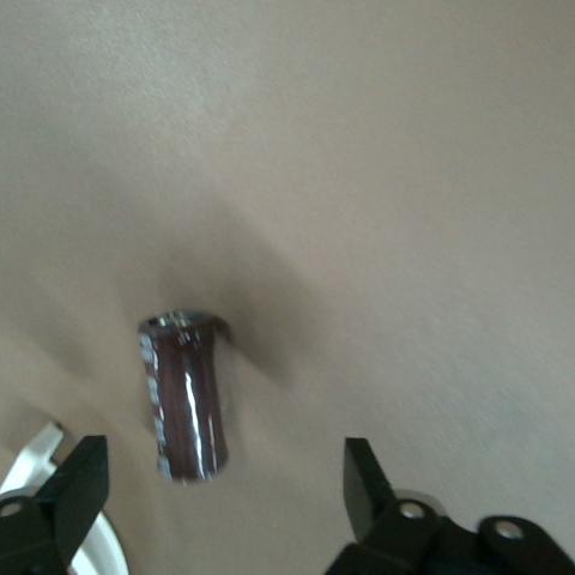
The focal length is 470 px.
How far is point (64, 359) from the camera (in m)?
0.201
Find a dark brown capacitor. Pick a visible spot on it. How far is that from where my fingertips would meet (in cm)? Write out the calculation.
Where the fingertips would meet: at (225, 468), depth ≈ 16.4 cm
Dark brown capacitor: at (176, 340), depth ≈ 16.9 cm
Forward = object depth - fingertip depth = 16.9 - 16.4 = 0.5 cm
Right of the fingertips ≈ -1.8 cm
Down from the fingertips ≈ -4.5 cm
Distance = sqrt(forward^2 + right^2 + down^2) = sqrt(0.5^2 + (-1.8)^2 + (-4.5)^2) = 4.9 cm
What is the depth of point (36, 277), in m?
0.194
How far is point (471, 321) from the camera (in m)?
0.191
